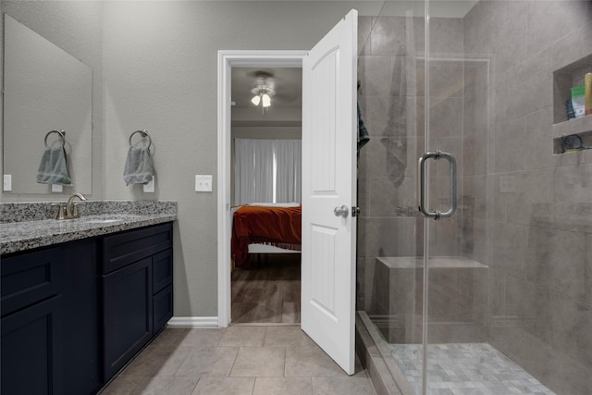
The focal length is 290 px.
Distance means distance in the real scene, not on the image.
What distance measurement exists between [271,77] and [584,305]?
13.8 ft

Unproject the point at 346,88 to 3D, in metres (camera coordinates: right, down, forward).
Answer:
(0.28, -0.61, 1.63)

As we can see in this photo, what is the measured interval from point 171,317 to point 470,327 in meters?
1.95

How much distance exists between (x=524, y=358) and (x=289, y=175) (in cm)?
564

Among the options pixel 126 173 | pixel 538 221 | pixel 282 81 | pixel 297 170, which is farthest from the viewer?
pixel 297 170

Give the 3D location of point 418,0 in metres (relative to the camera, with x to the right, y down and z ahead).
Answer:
(0.57, -0.91, 1.35)

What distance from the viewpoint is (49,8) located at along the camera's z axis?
1.80m

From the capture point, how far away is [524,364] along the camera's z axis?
1159mm

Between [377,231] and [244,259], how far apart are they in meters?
1.97

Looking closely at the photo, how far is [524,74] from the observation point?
1.10m

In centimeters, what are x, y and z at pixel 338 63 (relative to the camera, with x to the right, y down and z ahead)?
(25, -79, 172)

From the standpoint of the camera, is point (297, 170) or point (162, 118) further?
point (297, 170)

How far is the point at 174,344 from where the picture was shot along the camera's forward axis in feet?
6.33

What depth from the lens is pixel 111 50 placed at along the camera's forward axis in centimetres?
219

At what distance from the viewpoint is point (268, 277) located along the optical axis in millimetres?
3480

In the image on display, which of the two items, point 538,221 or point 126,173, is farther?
point 126,173

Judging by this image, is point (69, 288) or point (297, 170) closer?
point (69, 288)

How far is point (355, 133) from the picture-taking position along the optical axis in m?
1.59

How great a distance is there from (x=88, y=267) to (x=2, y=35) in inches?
52.9

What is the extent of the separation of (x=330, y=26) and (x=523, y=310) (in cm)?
212

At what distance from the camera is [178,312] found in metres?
2.20

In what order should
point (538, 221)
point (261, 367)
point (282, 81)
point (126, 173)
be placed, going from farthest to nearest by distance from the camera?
1. point (282, 81)
2. point (126, 173)
3. point (261, 367)
4. point (538, 221)

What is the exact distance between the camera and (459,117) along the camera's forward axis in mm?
1266
